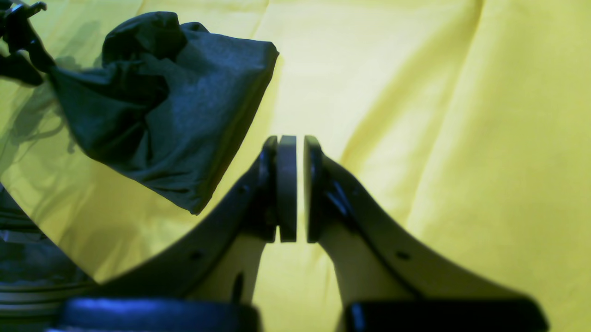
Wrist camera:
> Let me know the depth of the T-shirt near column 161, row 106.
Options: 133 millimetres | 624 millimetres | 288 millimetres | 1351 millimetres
288 millimetres
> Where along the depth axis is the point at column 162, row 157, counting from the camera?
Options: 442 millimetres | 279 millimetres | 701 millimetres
279 millimetres
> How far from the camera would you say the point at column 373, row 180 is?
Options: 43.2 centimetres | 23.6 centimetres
23.6 centimetres
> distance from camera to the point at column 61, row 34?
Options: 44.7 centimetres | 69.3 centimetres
44.7 centimetres
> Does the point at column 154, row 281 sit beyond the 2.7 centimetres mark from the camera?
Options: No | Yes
Yes
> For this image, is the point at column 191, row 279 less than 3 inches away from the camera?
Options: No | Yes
Yes
